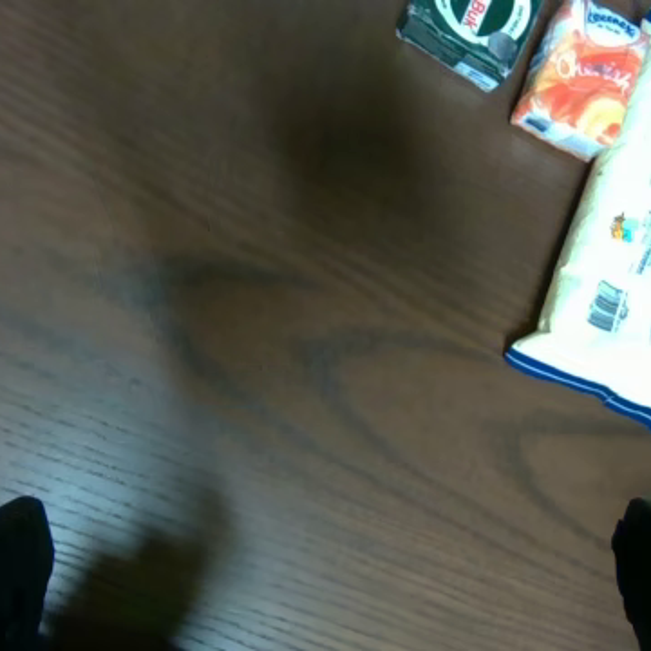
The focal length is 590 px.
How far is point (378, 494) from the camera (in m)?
0.292
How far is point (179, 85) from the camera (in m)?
0.279
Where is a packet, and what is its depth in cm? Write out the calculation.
Position in the image: (590, 55)
Endpoints: (537, 56), (629, 99)
Apparent size = √((629 - 537)² + (99 - 56)²) = 102 px
Physical size ≈ 5.3 cm
Distance = focal length · physical size / apparent size = 590 · 5.3 / 102 = 30.7 cm
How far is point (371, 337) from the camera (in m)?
0.296
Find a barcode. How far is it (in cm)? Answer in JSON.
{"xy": [606, 310], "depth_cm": 29.5}
